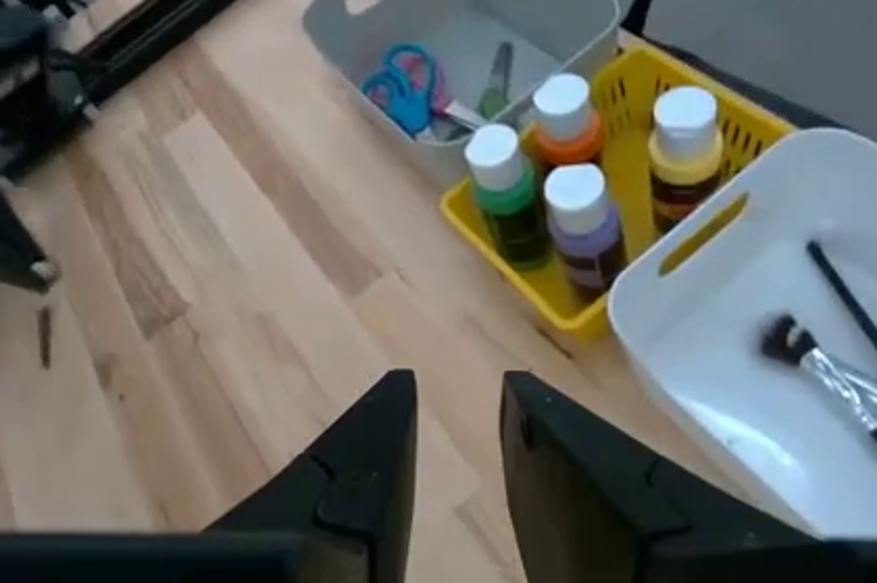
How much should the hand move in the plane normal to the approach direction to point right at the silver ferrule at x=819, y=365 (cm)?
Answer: right by 18.7 centimeters / down by 9.1 centimeters
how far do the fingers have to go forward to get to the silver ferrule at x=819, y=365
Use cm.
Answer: approx. 18.5 centimeters
